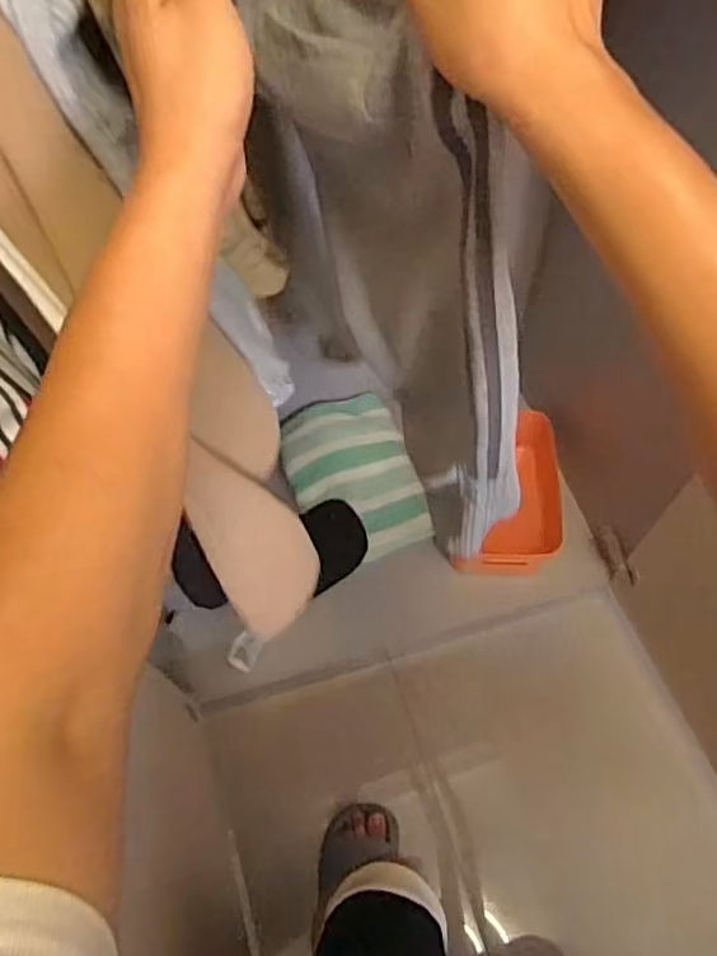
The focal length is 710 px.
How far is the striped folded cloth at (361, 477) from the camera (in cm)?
140.4
